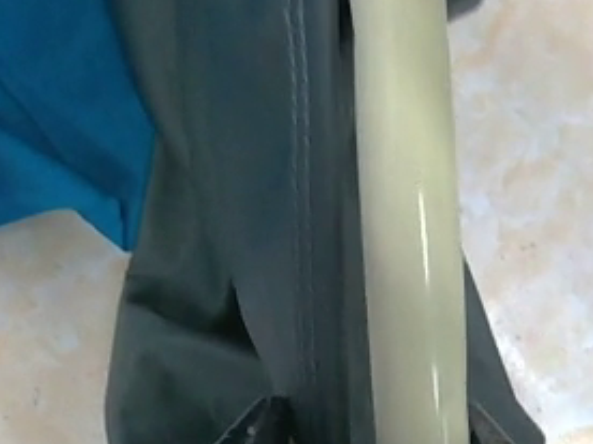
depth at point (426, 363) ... 11 centimeters.
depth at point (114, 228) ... 43 centimeters.
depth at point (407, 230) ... 11 centimeters.
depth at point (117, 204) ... 42 centimeters.
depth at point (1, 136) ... 39 centimeters.
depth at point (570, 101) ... 47 centimeters.
